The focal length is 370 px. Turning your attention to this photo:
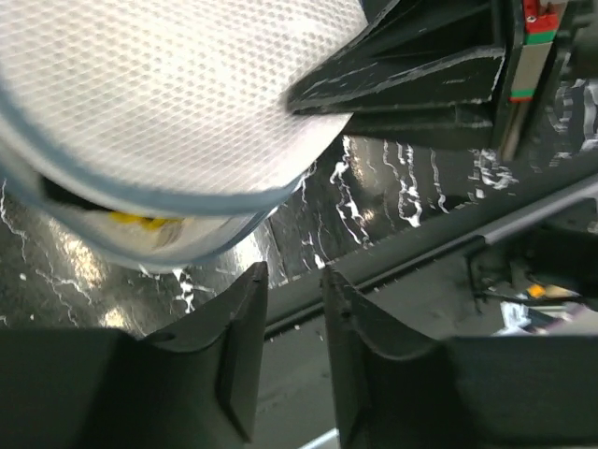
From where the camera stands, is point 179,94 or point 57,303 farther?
point 57,303

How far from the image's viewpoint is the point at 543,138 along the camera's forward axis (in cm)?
39.8

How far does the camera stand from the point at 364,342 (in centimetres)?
7.2

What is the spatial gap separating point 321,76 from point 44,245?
0.227m

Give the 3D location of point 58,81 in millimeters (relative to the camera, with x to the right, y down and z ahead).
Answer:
(-82, -49, 121)

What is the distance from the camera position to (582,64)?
133 mm

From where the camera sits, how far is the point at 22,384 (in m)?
0.031

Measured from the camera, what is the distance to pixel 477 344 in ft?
0.110

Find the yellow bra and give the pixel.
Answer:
(131,220)

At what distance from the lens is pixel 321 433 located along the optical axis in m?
0.353

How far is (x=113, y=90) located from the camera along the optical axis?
4.98 inches

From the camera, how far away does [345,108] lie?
14.5cm

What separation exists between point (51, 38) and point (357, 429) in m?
0.148

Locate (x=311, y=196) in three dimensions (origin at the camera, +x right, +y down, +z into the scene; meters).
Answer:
(0.010, -0.027, 0.316)

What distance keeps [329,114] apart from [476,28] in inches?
2.38

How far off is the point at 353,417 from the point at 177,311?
25.4 centimetres

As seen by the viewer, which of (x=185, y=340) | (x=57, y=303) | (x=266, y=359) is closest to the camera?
(x=185, y=340)

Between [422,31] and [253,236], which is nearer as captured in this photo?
[422,31]
